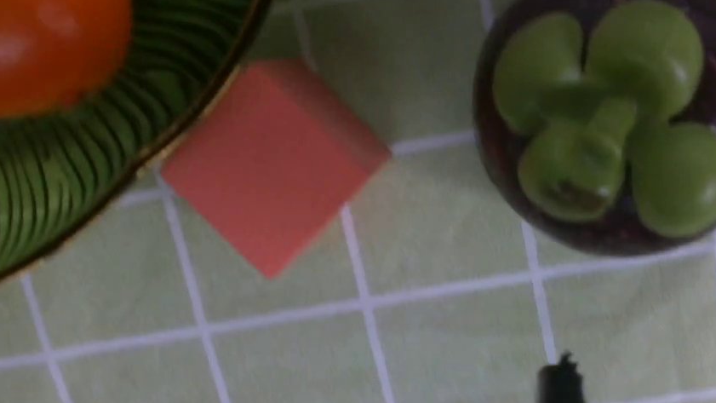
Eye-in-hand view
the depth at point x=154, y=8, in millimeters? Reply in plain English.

Roughly 207 millimeters.

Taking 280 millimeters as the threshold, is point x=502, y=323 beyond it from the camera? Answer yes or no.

no

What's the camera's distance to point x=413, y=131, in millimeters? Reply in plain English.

Point x=413, y=131 sits about 207 millimeters away.

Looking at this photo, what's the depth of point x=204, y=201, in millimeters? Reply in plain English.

It's roughly 184 millimeters from the lens.

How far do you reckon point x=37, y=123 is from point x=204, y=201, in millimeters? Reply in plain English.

Around 57 millimeters.

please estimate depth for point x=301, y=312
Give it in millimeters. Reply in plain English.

Roughly 223 millimeters.

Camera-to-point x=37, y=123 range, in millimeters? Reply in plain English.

Approximately 210 millimeters.

